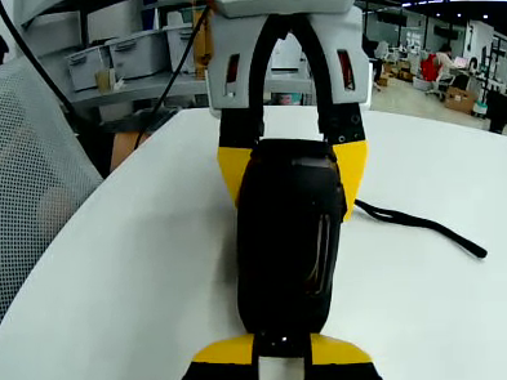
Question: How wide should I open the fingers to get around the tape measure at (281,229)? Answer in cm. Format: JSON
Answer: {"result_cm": 4.1}

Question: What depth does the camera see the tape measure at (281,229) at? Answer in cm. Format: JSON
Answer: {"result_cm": 10.6}

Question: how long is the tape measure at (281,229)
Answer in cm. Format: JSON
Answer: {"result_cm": 9.0}

